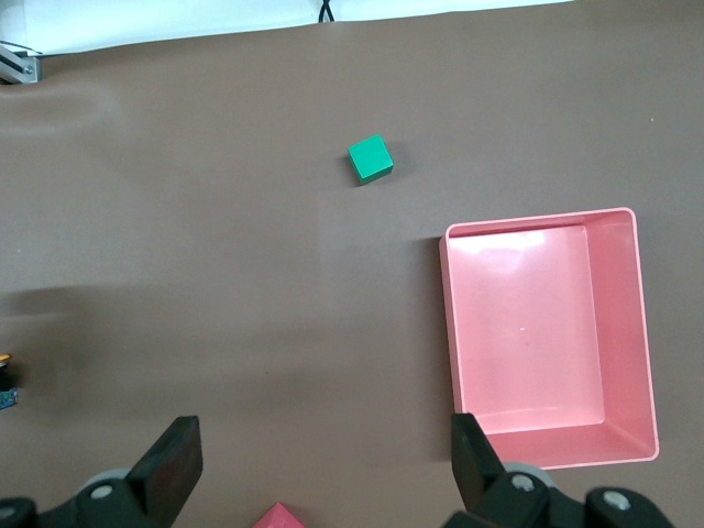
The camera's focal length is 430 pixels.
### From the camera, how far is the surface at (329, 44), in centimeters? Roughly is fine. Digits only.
64

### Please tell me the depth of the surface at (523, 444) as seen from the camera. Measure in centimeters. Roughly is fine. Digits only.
60

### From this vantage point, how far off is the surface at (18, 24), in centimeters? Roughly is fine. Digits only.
63

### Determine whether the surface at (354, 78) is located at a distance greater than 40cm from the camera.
Yes

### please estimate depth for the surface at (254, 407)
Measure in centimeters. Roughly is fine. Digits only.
64

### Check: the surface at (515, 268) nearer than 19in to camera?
No

